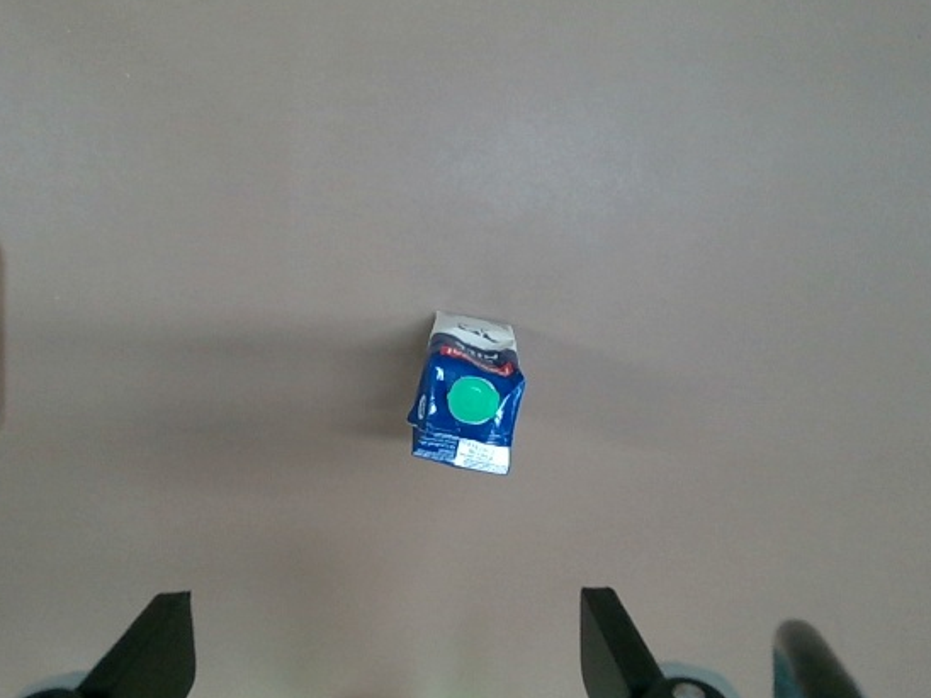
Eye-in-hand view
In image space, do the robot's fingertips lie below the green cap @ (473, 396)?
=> yes
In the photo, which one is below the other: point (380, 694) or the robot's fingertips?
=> point (380, 694)
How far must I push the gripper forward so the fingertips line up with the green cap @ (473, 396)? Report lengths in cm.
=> 28.6 cm
